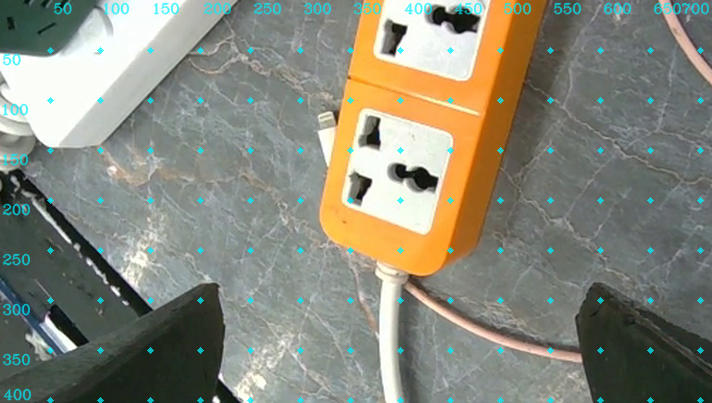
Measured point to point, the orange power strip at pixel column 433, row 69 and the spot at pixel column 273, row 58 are 8.8 centimetres apart.
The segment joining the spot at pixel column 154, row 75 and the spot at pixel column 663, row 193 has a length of 20.5 centimetres.
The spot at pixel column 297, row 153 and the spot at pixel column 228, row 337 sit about 9.4 centimetres from each other.
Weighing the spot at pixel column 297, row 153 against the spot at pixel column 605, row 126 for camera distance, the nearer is the spot at pixel column 605, row 126.
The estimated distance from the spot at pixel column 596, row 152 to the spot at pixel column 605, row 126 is 0.9 centimetres.
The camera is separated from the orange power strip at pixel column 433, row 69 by 18.6 centimetres.
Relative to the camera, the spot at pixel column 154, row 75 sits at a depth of 26.8 centimetres.
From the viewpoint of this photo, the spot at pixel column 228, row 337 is 28.4 centimetres away.
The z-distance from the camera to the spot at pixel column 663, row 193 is 18.6 centimetres.
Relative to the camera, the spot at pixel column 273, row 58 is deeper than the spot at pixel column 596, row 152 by 5.7 centimetres.
